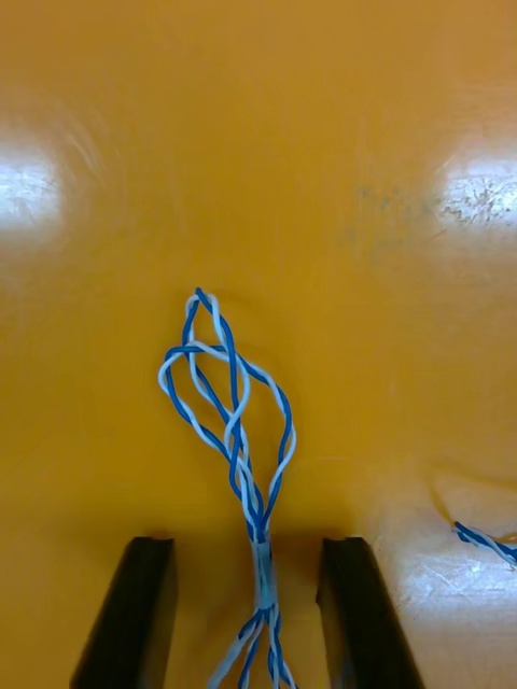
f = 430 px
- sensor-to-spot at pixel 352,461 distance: 98 millimeters
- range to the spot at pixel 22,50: 79 millimeters
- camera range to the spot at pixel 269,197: 86 millimeters
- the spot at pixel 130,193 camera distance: 85 millimeters
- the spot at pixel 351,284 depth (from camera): 90 millimeters
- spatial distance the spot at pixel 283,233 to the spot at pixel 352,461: 54 millimeters
